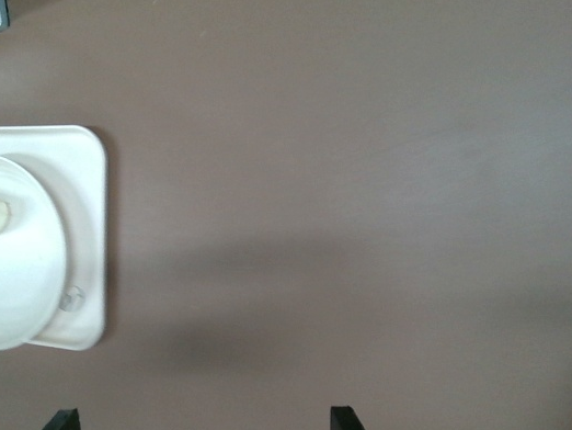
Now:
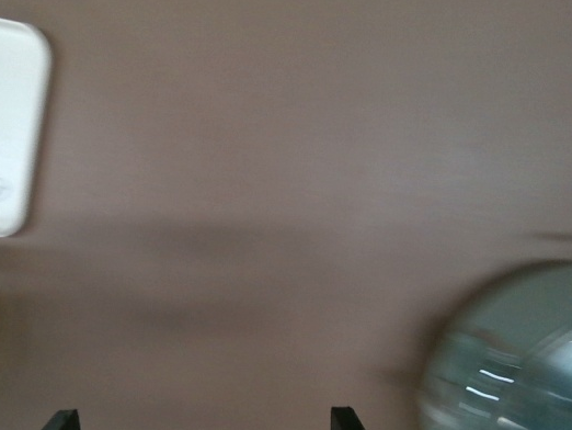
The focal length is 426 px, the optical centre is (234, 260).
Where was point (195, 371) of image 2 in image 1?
out of view
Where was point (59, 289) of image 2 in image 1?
[162, 399]
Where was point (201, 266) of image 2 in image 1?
[318, 351]
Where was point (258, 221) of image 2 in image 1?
[377, 290]
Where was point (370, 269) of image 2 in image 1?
[530, 324]
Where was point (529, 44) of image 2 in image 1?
out of view
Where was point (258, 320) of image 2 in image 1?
[399, 404]
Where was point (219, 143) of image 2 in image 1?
[315, 211]
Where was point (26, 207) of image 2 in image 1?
[114, 317]
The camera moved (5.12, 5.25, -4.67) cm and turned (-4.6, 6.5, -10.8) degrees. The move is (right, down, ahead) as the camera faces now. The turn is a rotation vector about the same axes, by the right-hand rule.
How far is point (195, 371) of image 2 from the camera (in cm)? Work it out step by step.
Same point in image 1: out of view, so can't triangulate
Estimated depth ≈ 44.6 cm
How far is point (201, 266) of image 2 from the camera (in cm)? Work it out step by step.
Same point in image 1: (318, 351)
Lens distortion: small
With the camera's turn undone = (318, 351) rotated by (4.6, -6.5, 10.8) degrees = (253, 324)
Shift in y = 324 - 266 = 58 px
Pixels from centre = 324 - 260 = 64 px
Depth = (focal length · move down - pixels from centre · move ahead) / shift = (426 · 5.25 - 64 · (-4.67)) / 58 = (2236.5 - (-298.88)) / 58 = 2535.38 / 58 = 43.7 cm
